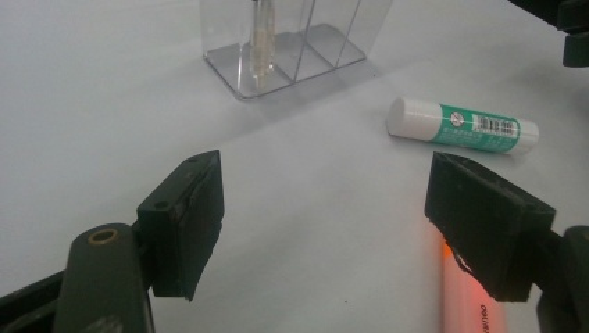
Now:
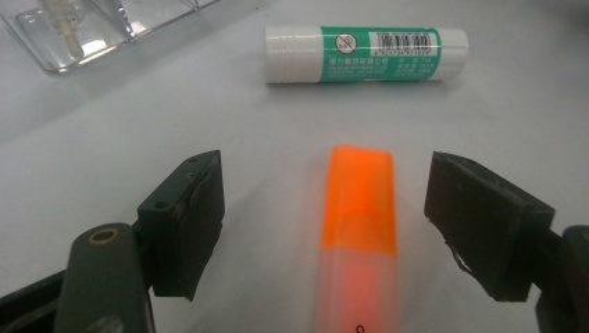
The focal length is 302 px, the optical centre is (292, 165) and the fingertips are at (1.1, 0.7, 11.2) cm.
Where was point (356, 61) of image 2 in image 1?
[461, 132]
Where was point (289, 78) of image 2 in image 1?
[412, 134]
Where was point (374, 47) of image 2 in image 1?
[475, 125]
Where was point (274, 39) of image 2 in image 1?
[410, 107]
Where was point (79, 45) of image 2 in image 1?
[265, 84]
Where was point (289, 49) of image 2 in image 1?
[419, 116]
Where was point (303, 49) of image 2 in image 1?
[429, 117]
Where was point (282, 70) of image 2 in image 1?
[410, 128]
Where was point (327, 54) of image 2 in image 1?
[443, 124]
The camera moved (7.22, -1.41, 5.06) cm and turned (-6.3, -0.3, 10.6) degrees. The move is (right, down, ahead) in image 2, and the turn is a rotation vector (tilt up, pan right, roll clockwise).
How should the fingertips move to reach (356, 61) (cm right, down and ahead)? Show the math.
Same point in image 1: (461, 132)
Lens distortion: small
With the camera's turn undone = (461, 132) rotated by (6.3, 0.3, -10.6) degrees = (455, 66)
Shift in x = 455 - 356 = 99 px
Pixels from centre = 455 - 292 = 163 px
Depth = (focal length · move right - pixels from centre · move ahead) / shift = (302 · 7.22 - 163 · 5.06) / 99 = (2180.44 - 824.78) / 99 = 1355.66 / 99 = 13.7 cm
Right of the camera = (x - centre x) · depth / focal length = (356 - 292) · 13.7 / 302 = 2.9 cm
Down from the camera = (y - centre y) · depth / focal length = (61 - 165) · 13.7 / 302 = -4.7 cm
From the fingertips = (right, down, depth) - fingertips = (2.9, -4.7, 13.7) - (1.1, 0.7, 11.2) = (1.8, -5.4, 2.5) cm
Between the fingers? no
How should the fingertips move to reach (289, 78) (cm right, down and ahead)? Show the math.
Same point in image 1: (412, 134)
Lens distortion: small
With the camera's turn undone = (412, 134) rotated by (6.3, 0.3, -10.6) degrees = (405, 78)
Shift in x = 405 - 289 = 116 px
Pixels from centre = 405 - 292 = 113 px
Depth = (focal length · move right - pixels from centre · move ahead) / shift = (302 · 7.22 - 113 · 5.06) / 116 = (2180.44 - 571.78) / 116 = 1608.66 / 116 = 13.9 cm
Right of the camera = (x - centre x) · depth / focal length = (289 - 292) · 13.9 / 302 = -0.1 cm
Down from the camera = (y - centre y) · depth / focal length = (78 - 165) · 13.9 / 302 = -4.0 cm
From the fingertips = (right, down, depth) - fingertips = (-0.1, -4.0, 13.9) - (1.1, 0.7, 11.2) = (-1.2, -4.7, 2.7) cm
Between the fingers? no
